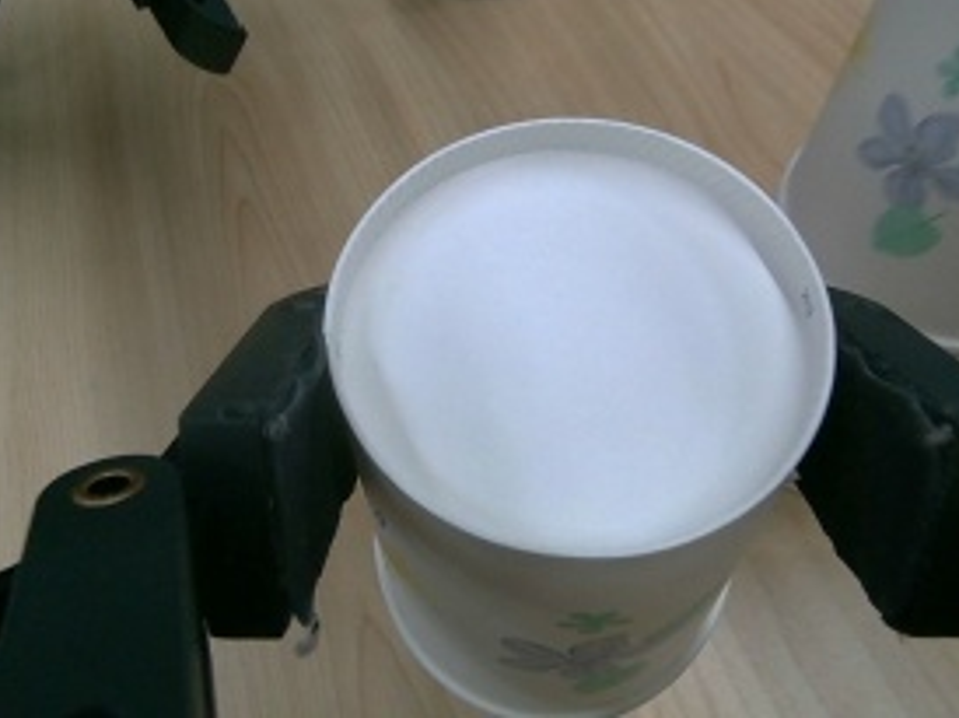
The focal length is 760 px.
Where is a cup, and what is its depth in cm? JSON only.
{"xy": [575, 323], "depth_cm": 8.0}
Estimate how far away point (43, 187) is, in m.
0.349
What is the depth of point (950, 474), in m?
0.066
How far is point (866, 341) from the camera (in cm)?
8.1
